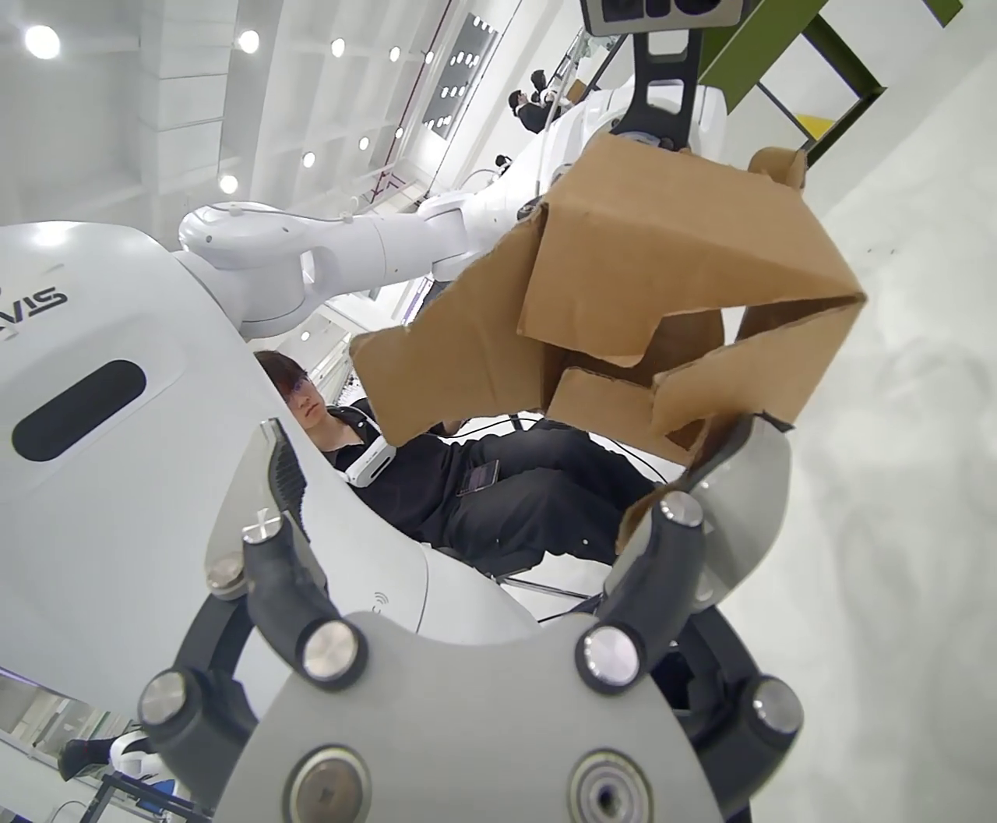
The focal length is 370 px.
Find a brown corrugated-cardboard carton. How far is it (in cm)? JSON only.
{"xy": [590, 318], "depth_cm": 10.1}
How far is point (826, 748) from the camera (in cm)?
17.8
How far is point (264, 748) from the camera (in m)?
0.047
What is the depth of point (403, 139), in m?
6.364
